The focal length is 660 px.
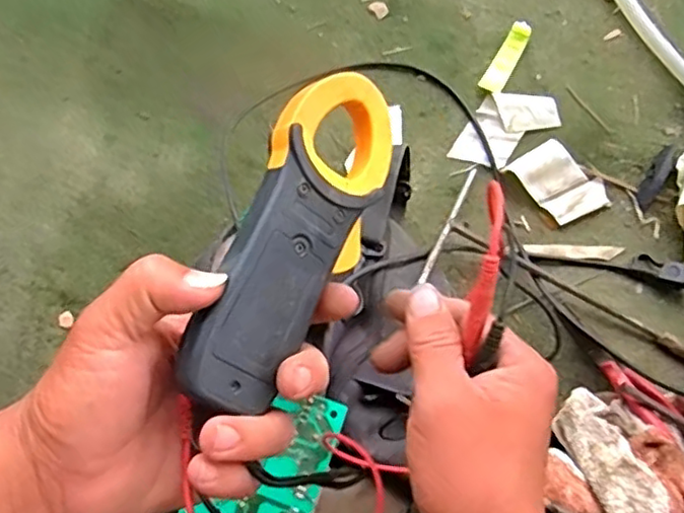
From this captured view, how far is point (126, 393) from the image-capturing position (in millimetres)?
284

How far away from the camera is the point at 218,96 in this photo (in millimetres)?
726

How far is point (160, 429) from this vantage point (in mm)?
310

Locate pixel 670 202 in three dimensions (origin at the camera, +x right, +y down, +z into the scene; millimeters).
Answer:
(346, -57, 694)

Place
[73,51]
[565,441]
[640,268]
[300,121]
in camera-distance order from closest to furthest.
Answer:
[300,121], [565,441], [640,268], [73,51]

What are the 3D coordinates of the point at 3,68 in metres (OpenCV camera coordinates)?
(-0.392, -0.218, 0.763)

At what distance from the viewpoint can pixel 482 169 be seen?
0.71m

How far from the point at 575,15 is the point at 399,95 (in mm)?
228

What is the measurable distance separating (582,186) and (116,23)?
21.68 inches

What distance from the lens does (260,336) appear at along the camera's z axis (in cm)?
30.0

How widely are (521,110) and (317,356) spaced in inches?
19.35

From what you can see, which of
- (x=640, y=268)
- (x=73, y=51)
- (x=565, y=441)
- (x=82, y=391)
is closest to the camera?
(x=82, y=391)

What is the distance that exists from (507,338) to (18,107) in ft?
2.16

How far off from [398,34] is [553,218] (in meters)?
0.28

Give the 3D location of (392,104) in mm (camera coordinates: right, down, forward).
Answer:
(56, -169, 732)

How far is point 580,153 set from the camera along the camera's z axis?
0.70 meters

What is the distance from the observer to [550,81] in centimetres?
73.3

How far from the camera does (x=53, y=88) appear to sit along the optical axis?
75.1cm

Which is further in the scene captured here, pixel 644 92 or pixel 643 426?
pixel 644 92

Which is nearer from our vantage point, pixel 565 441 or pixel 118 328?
pixel 118 328

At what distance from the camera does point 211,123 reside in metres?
0.72

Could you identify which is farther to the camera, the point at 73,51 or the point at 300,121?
the point at 73,51

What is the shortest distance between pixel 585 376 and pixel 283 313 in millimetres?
431
